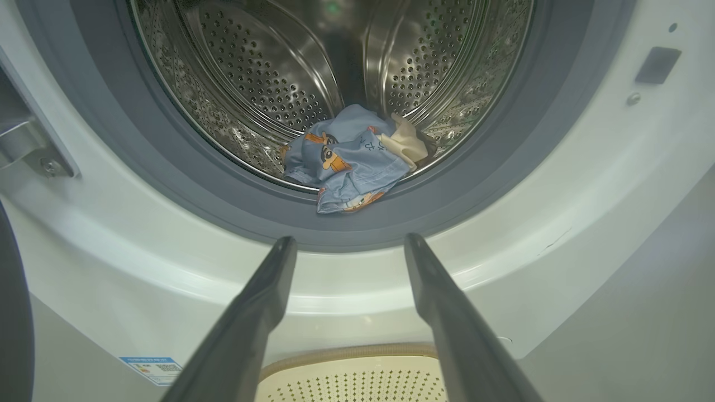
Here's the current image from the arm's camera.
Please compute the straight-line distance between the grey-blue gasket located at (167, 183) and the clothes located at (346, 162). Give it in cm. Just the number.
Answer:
15.9
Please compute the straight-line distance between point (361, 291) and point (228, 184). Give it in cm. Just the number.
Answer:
16.8
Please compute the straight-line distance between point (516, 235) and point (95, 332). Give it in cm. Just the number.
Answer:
44.3
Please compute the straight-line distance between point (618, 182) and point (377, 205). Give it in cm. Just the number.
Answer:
19.4
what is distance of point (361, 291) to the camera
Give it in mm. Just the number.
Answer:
286
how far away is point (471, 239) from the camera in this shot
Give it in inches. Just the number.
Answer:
9.8
